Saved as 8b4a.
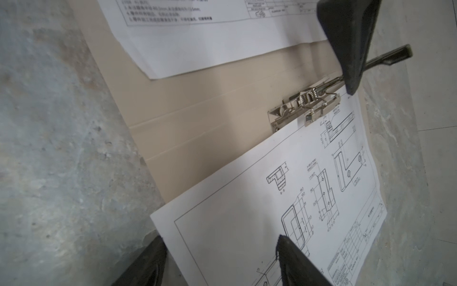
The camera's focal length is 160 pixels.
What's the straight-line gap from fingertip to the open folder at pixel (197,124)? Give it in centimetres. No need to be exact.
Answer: 7
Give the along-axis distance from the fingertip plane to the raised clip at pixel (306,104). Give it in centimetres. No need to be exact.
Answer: 10
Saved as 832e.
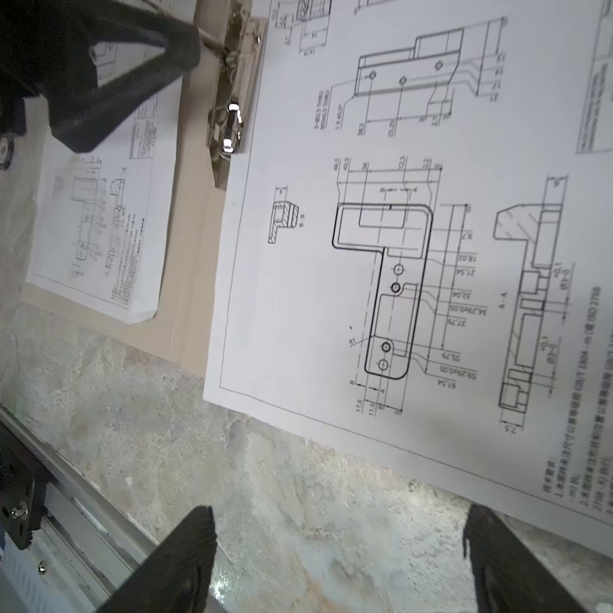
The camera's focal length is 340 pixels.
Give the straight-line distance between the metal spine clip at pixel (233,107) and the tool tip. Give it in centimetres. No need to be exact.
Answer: 21
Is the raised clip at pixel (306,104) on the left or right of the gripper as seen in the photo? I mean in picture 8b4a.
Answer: right
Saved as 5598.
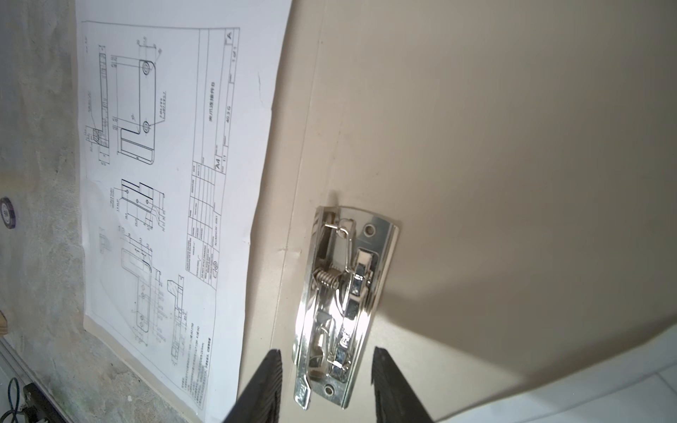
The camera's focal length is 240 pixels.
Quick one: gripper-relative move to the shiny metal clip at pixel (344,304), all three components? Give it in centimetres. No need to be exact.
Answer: 1 to the right / 0 up / 3 forward
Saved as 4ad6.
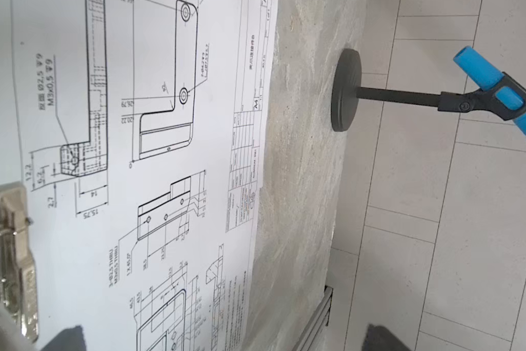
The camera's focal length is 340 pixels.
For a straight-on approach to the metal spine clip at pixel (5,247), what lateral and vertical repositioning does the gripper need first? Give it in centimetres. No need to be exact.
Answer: 7 to the left / 1 up
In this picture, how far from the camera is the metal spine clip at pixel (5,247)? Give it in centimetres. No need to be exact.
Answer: 11
